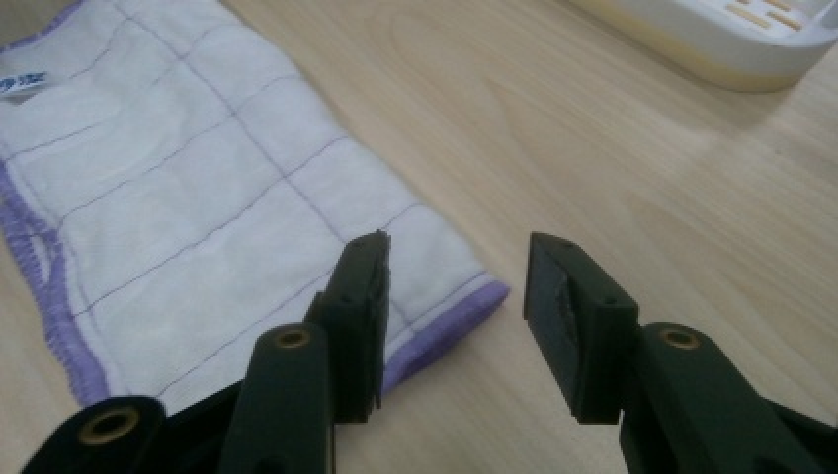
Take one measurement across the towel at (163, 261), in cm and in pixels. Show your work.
True span ~ 14.3 cm
Edge pixels: (62, 361), (323, 105)
Span in the image = sqrt((323 - 62)**2 + (361 - 105)**2) = 366 px
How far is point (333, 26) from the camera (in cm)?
23.2
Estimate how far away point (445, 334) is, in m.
0.15
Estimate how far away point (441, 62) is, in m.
0.22
